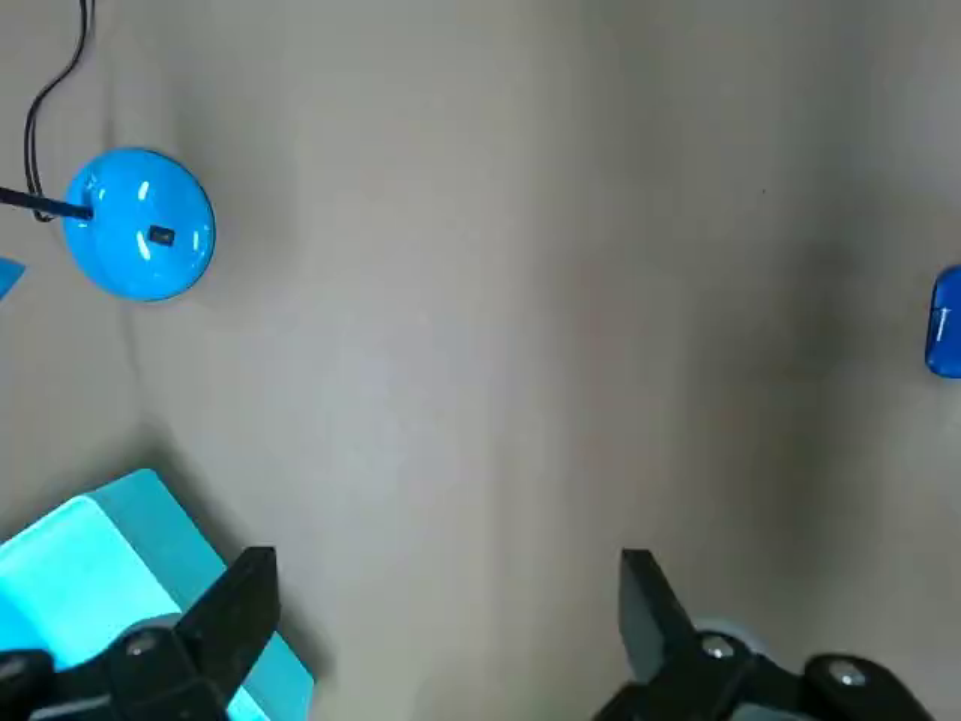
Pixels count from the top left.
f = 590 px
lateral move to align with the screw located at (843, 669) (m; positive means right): 0.065
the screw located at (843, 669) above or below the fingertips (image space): below
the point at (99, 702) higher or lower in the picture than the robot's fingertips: lower
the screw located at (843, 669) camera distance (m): 0.090
